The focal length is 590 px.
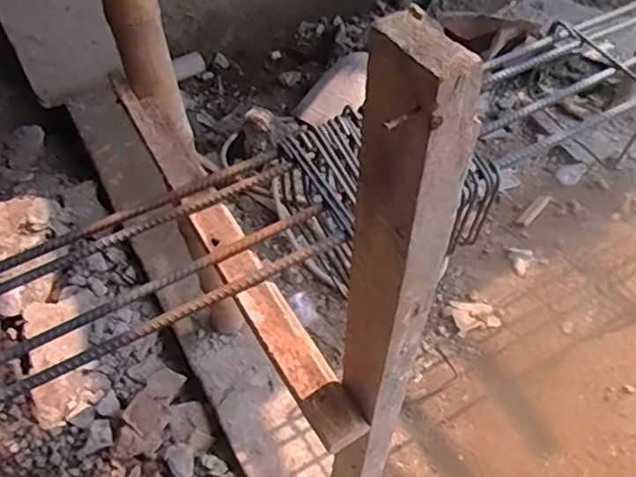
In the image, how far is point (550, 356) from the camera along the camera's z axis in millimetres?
1578

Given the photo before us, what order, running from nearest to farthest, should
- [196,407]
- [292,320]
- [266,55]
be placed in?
1. [292,320]
2. [196,407]
3. [266,55]

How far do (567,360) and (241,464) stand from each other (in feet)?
2.889

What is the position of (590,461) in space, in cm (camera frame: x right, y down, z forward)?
(64.2, 52.6, 139.8)

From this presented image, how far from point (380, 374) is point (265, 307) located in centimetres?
19.5

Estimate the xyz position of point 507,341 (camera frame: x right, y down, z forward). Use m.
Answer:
(0.516, 0.279, 1.614)

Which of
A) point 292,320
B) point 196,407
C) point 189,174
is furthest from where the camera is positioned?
point 196,407

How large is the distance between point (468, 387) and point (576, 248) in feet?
1.935

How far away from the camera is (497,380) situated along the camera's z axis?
153.7 centimetres

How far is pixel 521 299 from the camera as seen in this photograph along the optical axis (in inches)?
66.91

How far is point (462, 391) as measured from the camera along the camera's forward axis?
4.997ft

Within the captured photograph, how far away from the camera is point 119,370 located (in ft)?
5.321

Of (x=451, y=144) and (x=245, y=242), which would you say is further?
(x=245, y=242)

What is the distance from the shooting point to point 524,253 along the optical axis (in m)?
1.792

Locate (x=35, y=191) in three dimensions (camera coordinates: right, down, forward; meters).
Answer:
(-0.962, -0.161, 2.022)

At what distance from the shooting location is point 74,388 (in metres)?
1.585

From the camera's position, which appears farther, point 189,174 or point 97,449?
point 97,449

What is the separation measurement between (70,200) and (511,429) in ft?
4.874

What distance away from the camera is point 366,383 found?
570 millimetres

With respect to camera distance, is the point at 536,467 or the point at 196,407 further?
the point at 196,407

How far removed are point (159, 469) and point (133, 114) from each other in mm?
944

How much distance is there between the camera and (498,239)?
5.986 feet

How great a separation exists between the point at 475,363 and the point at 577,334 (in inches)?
11.55
